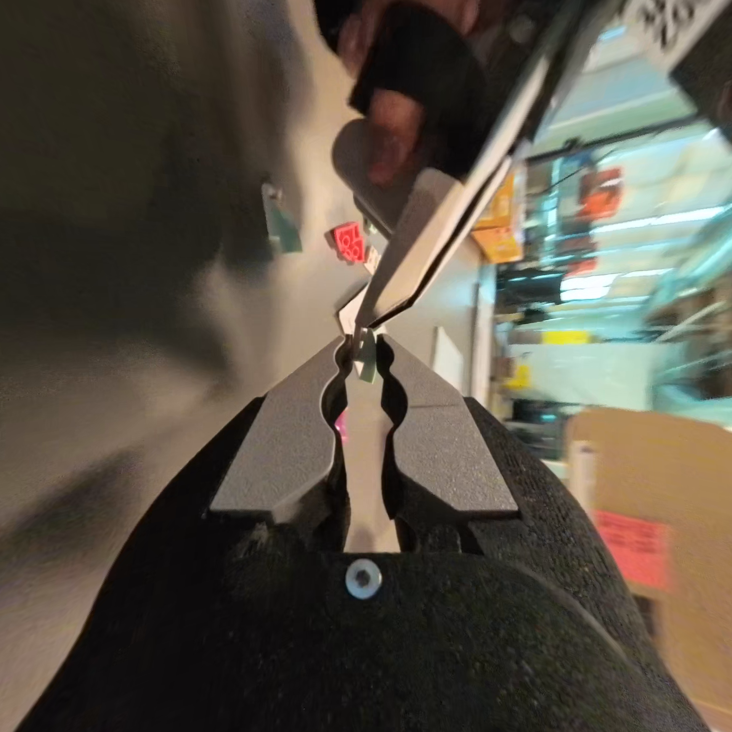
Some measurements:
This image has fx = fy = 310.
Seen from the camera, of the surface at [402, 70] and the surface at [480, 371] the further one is the surface at [480, 371].
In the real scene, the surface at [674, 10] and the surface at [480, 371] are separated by 0.513 meters, point to point.
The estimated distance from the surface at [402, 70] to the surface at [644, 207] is 5.983 meters.
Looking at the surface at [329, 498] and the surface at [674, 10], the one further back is the surface at [674, 10].
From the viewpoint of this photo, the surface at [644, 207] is 4.213 meters away.
